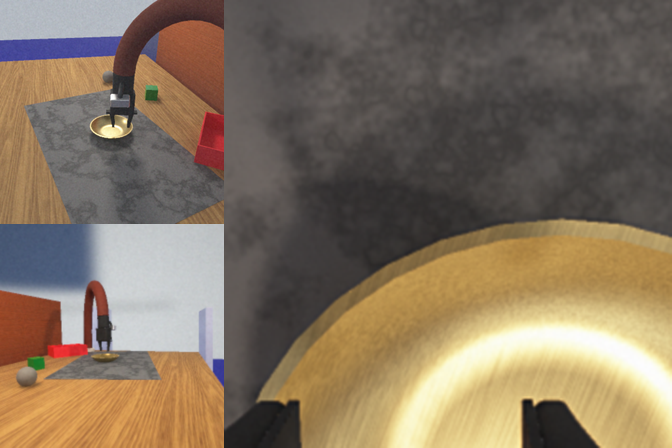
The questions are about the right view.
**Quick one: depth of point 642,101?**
Its depth is about 14.0 cm.

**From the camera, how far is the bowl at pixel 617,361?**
It's 14.5 cm away.

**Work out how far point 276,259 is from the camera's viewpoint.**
Somewhere near 14.8 cm.

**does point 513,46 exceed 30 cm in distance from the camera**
no

